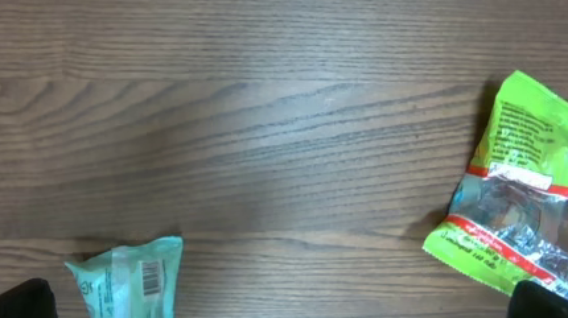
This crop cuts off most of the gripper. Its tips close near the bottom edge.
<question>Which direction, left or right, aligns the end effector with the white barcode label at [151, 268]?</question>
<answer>left</answer>
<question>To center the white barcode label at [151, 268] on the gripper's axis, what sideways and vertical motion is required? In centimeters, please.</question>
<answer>9.2 to the left, 14.4 down</answer>
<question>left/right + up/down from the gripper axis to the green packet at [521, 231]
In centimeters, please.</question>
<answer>18.8 to the right, 12.5 down</answer>
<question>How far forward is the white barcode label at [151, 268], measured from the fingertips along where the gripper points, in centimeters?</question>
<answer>17.6</answer>
